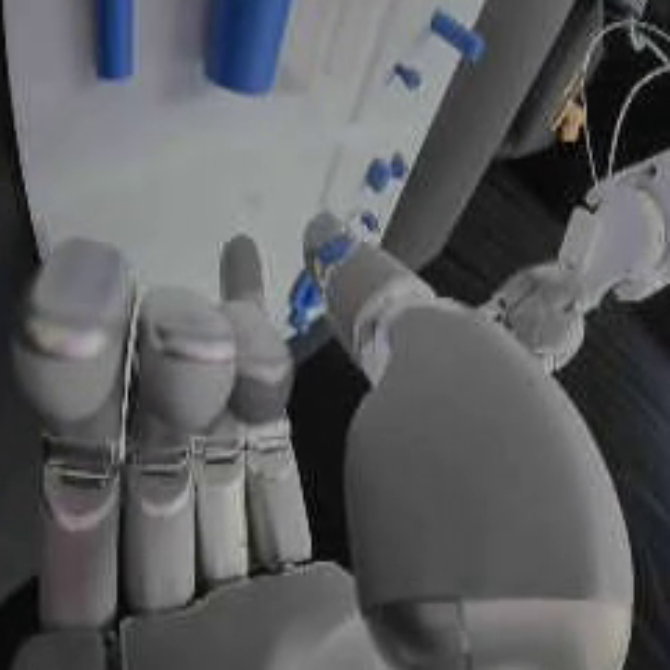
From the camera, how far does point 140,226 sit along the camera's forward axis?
17.8 cm

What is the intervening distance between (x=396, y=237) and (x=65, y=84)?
48.7 centimetres

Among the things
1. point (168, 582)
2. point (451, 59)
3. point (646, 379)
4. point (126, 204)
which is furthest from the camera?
point (646, 379)

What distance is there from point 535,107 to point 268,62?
4.622ft

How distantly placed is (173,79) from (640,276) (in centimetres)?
43.4

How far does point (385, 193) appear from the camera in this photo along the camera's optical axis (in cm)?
41.1

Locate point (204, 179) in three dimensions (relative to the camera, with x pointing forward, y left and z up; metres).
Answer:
(0.196, 0.072, 0.071)

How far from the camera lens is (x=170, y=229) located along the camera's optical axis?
0.196 m

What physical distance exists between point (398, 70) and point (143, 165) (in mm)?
197

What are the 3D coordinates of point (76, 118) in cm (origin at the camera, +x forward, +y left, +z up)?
(11.9, 10.2, 7.1)

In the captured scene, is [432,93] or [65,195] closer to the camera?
[65,195]

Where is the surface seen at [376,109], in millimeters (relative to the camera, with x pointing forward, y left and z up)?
(285, -35, 147)

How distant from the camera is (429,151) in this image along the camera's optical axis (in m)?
0.446

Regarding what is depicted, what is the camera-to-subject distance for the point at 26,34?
8.5 centimetres

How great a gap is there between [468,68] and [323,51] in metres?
0.263

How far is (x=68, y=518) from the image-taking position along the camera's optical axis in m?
0.064

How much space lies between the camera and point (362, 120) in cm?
28.0

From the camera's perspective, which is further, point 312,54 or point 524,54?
point 524,54

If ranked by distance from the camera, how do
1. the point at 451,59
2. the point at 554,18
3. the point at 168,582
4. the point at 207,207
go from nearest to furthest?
the point at 168,582, the point at 207,207, the point at 451,59, the point at 554,18

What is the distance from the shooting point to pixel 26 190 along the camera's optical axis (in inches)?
4.50

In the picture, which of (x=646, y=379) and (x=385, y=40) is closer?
(x=385, y=40)

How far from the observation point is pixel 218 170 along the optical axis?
0.199 meters

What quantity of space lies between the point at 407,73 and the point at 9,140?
0.254 meters
